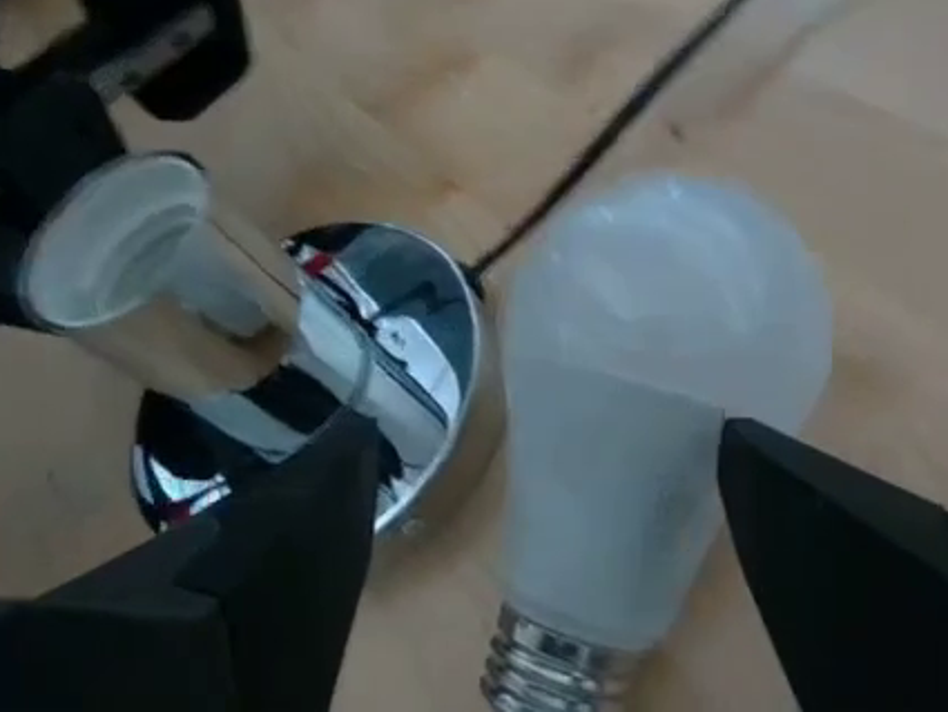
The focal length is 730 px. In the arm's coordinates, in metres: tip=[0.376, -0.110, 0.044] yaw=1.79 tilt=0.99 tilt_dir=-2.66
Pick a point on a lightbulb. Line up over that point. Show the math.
Lightbulb: at (656, 389)
Spot straight below the gripper: (597, 499)
Error right in the image ≈ 0.015 m
Error up in the image ≈ 0.015 m
Image right, in the arm's axes = (cos(yaw), sin(yaw)) = (cos(1.79), sin(1.79)) = (-0.217, 0.976)
Image up, in the arm's axes = (-sin(yaw), cos(yaw)) = (-0.976, -0.217)
Move = error right × image right + error up × image up = 0.015 × (-0.217, 0.976) + 0.015 × (-0.976, -0.217) = (-0.018, 0.011) m
Target = tip + move = (0.376, -0.110) + (-0.018, 0.011) = (0.358, -0.099) m
Length of the move = √((-0.018)² + 0.011²) = 0.021 m
Lined up to begin with (within 0.02 m)? 0.021 ≥ 0.02, so no
